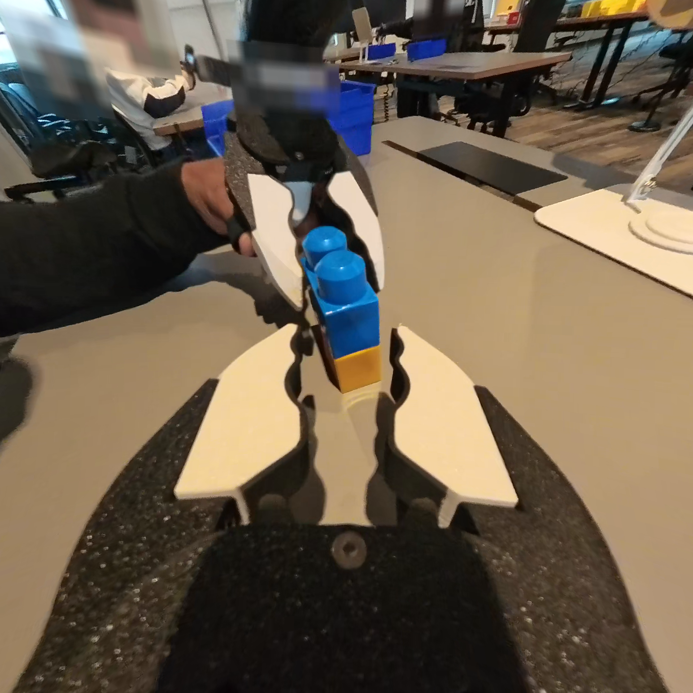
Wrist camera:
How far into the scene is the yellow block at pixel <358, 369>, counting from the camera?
19.4 cm.
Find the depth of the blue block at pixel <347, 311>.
15.4 cm.
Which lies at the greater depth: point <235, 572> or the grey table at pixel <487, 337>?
The grey table at pixel <487, 337>.
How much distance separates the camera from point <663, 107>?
311.5 cm.
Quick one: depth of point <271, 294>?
29.9 cm.
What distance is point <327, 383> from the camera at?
21.7 cm.
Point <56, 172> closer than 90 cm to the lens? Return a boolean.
True
